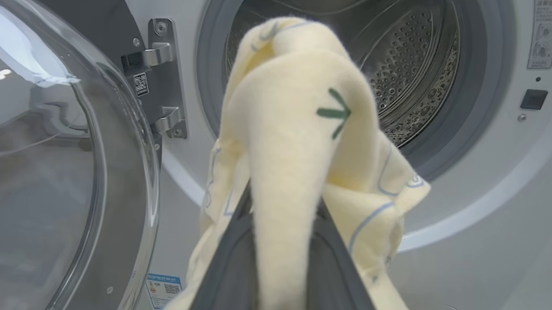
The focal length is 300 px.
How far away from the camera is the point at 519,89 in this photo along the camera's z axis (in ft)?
0.990

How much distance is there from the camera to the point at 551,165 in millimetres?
324

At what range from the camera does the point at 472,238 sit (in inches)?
15.33

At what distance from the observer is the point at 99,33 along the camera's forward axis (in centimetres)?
21.9

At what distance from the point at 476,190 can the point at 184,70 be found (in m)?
0.381

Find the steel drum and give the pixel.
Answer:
[408,46]

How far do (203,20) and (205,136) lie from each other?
12.7 cm

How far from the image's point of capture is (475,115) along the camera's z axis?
31.9 cm

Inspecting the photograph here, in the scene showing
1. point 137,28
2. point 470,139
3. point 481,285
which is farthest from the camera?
point 481,285

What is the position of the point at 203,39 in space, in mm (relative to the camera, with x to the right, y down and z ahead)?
(-71, -114, 284)

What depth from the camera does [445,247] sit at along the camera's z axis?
401 mm

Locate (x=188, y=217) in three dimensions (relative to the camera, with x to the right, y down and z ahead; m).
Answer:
(-0.111, 0.080, 0.387)

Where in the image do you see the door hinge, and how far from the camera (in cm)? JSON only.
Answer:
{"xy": [160, 76], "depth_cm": 30.3}

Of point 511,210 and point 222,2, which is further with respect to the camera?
point 511,210

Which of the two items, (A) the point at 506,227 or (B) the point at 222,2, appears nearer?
(B) the point at 222,2

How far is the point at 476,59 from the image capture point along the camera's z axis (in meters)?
0.306

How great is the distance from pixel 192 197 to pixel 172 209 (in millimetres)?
36

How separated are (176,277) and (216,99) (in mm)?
295

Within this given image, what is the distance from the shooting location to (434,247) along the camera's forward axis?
401mm
